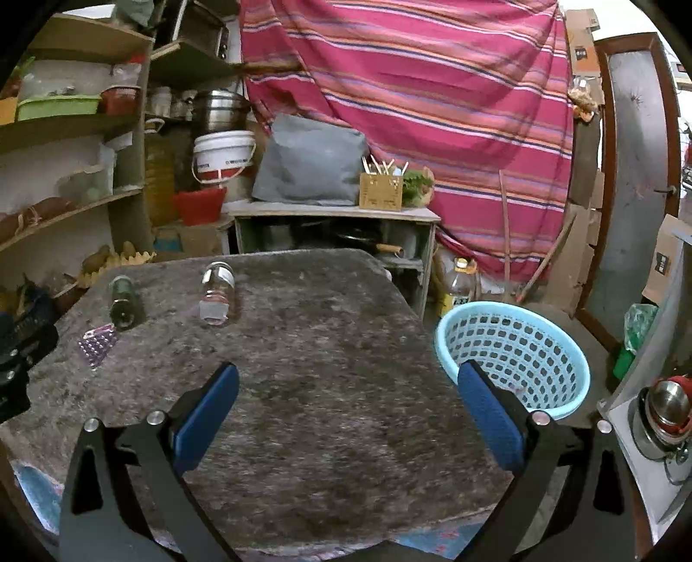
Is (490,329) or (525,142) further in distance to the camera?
(525,142)

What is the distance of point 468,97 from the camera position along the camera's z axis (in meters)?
0.97

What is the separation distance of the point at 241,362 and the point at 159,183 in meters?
1.01

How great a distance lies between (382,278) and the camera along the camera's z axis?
504mm

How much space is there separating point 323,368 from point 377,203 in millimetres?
732

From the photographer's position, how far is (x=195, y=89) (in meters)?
0.97

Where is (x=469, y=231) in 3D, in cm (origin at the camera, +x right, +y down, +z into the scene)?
(65.4, -27.8, 129.7)

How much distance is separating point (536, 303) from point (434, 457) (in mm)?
1658

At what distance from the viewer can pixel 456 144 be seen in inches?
43.16

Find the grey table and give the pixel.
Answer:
(303, 368)

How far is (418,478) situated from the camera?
0.17 metres

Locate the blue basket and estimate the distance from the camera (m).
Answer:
(513, 355), 0.408 m

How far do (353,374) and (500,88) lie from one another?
1489mm

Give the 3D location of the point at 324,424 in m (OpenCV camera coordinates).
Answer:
(-0.021, 0.129, 0.220)

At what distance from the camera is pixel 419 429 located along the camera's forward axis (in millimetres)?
211

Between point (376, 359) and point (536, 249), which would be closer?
point (376, 359)

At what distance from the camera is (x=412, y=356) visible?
0.992 ft

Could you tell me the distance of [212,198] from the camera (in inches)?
34.15
